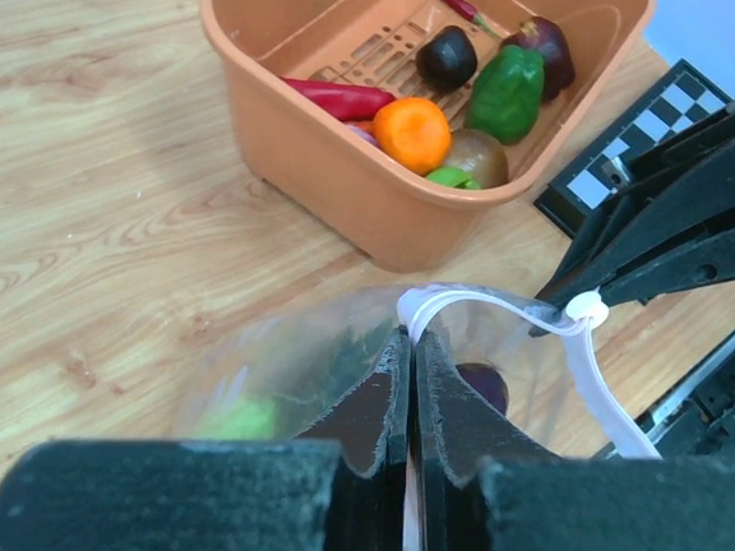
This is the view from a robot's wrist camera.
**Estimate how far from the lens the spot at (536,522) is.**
3.1 centimetres.

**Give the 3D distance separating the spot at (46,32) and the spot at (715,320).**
73.3 centimetres.

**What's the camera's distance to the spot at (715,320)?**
55.0 centimetres.

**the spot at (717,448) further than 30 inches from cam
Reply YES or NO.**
NO.

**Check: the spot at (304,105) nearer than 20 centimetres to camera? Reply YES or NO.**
NO.

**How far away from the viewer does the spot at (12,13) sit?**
56.0 centimetres.

